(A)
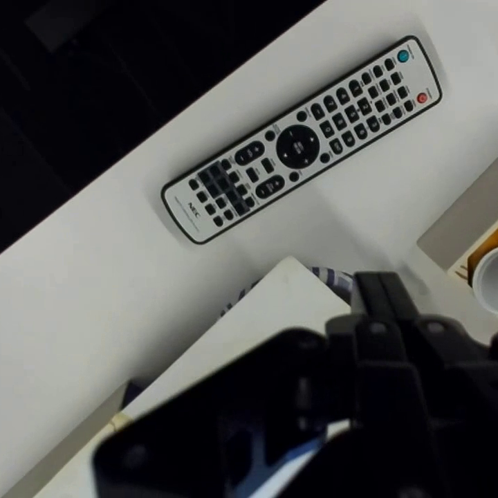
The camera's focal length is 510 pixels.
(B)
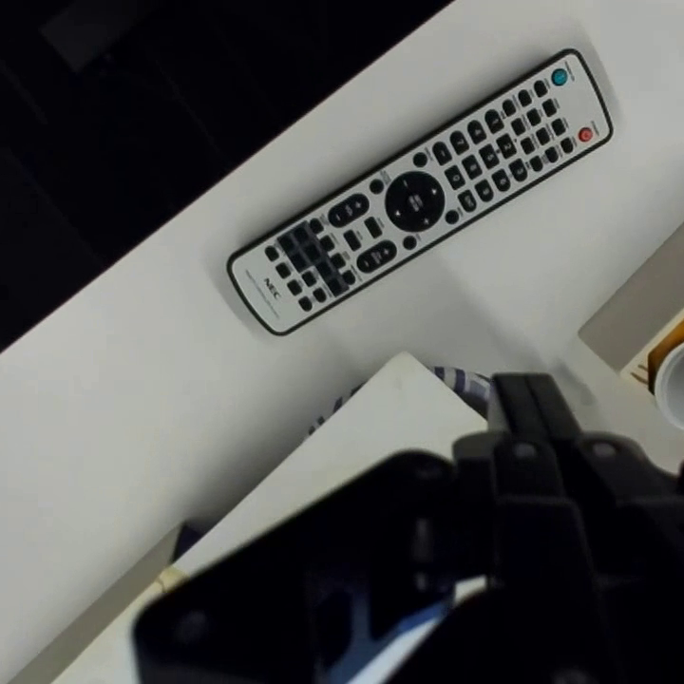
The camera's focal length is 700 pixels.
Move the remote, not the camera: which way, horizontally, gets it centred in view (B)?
left
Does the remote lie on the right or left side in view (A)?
right
